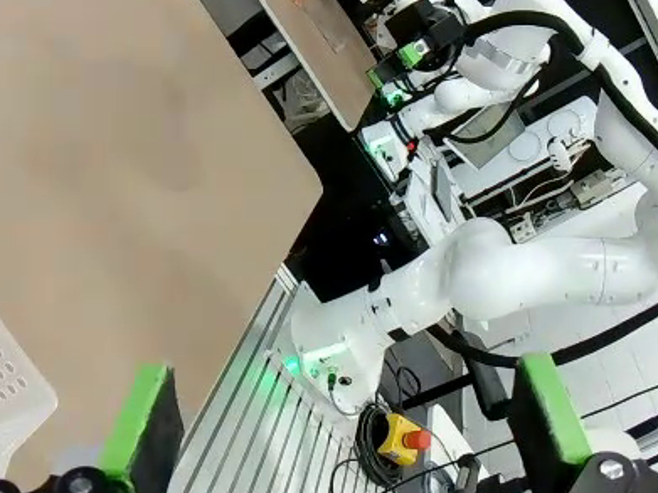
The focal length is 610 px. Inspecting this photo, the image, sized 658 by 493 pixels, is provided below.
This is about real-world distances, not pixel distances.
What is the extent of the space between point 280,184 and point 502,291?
0.385 meters

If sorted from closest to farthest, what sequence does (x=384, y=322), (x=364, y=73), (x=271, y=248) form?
(x=271, y=248) < (x=384, y=322) < (x=364, y=73)

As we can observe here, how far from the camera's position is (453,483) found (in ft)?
3.840

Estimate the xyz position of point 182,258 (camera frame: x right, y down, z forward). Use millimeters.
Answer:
(-161, 14, 658)

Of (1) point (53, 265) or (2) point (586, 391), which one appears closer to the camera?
(1) point (53, 265)

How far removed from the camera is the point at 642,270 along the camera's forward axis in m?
0.862

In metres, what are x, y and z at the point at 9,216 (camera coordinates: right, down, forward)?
(-0.268, -0.022, 0.464)

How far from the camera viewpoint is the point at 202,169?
78.1 centimetres

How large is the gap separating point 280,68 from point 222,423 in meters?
1.372

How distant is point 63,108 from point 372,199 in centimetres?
157.4

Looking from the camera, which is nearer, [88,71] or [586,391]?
[88,71]

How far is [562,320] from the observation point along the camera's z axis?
12.639 ft

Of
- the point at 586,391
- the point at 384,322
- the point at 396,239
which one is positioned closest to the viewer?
the point at 384,322

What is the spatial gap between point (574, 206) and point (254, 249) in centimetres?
457.4

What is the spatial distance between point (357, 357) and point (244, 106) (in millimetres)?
458

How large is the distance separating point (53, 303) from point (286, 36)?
1576mm

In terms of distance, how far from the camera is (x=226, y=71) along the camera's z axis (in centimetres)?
99.4

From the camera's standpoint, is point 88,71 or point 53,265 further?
point 88,71

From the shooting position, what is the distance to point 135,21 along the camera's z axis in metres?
0.796

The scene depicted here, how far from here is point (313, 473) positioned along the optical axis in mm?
914

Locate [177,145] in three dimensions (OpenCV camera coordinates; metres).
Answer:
(-0.193, -0.127, 0.754)

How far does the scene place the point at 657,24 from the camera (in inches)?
158.53

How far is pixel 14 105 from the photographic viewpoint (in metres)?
0.520
